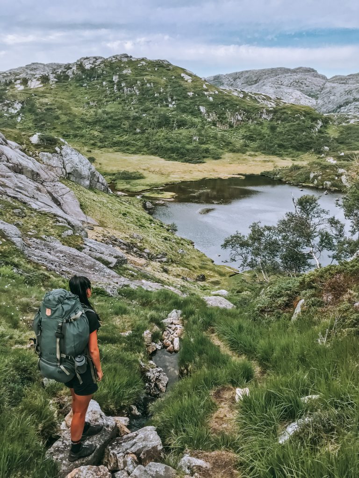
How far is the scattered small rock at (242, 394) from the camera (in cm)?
464.8
